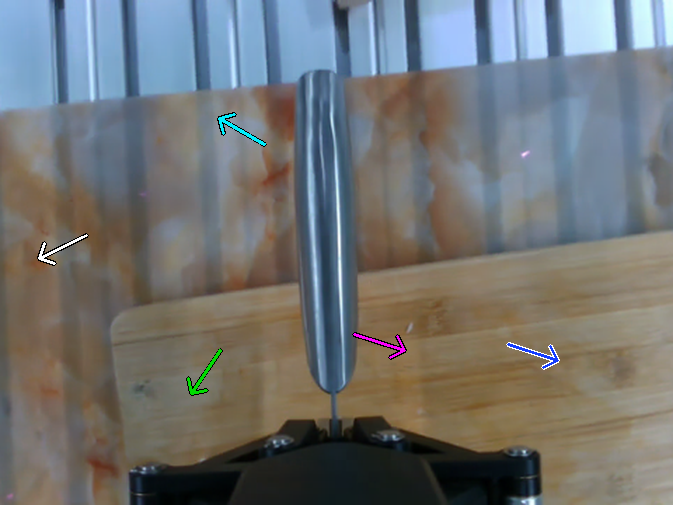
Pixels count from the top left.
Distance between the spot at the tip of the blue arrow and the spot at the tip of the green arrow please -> roughly 196 millimetres
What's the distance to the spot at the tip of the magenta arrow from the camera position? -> Looks like 338 millimetres.
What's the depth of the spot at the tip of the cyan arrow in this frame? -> I'd say 358 millimetres.
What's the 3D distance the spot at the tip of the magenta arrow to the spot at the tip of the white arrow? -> About 208 millimetres.
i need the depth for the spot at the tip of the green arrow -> About 336 millimetres.
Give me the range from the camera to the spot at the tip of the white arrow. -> 356 millimetres, roughly.
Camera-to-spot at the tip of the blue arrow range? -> The spot at the tip of the blue arrow sits about 338 millimetres away.
